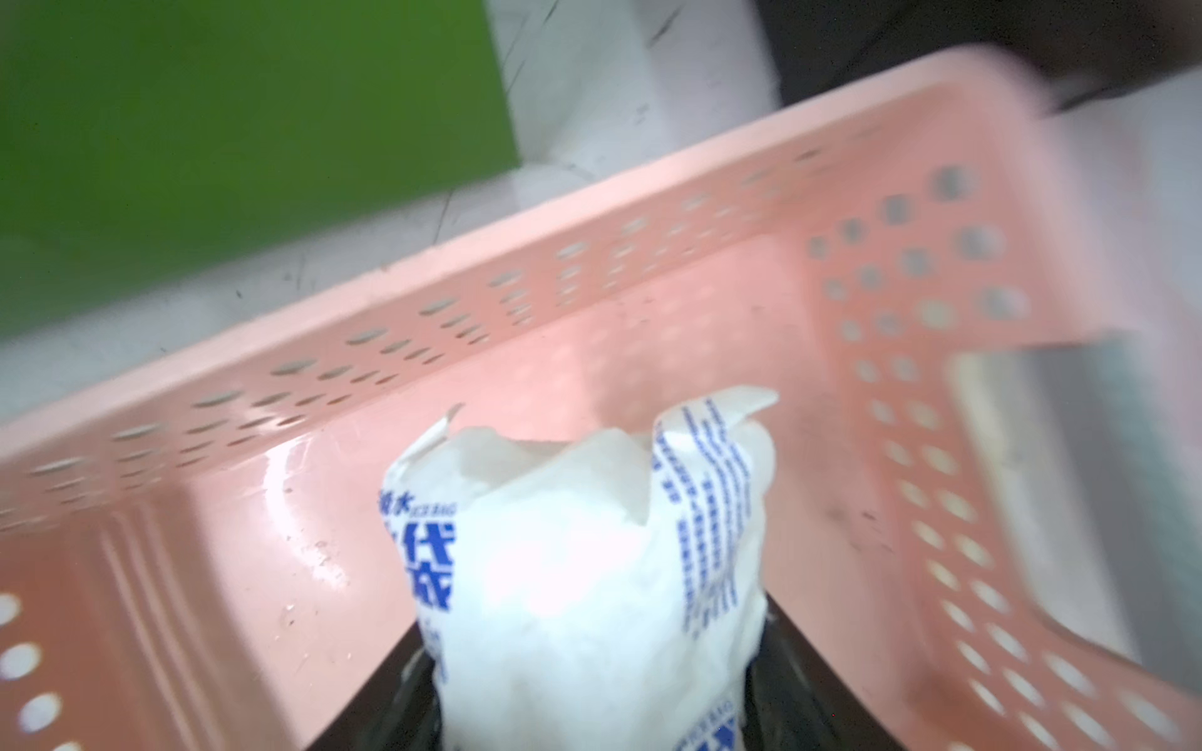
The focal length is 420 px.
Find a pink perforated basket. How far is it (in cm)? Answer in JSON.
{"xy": [206, 603], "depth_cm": 14.4}
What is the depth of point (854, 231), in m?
0.131
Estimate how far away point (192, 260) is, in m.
0.134
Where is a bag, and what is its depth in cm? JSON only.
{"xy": [582, 554], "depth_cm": 6.0}
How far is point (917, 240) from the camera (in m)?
0.114
